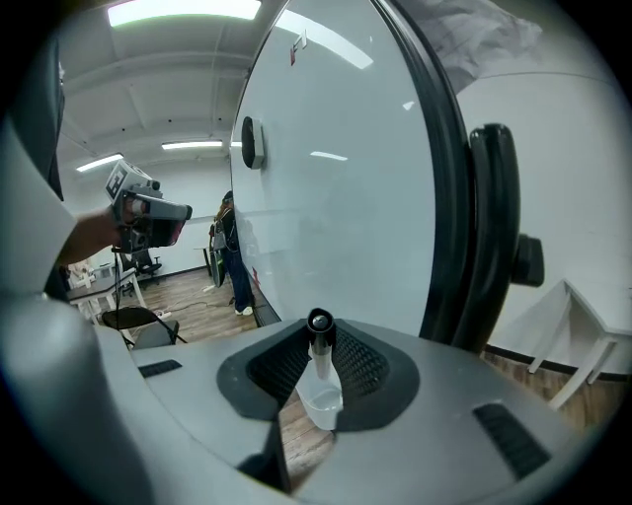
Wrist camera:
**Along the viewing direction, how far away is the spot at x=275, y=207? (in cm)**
26.9 cm, roughly.

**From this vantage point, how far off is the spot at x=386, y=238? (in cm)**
Close to 9.9 cm.

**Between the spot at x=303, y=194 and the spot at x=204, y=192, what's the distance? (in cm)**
That's roughly 487.7 cm.

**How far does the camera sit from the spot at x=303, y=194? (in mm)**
Around 179 mm.

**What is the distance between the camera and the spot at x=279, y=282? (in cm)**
That's 33.5 cm.

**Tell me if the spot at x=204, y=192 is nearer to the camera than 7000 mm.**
Yes.

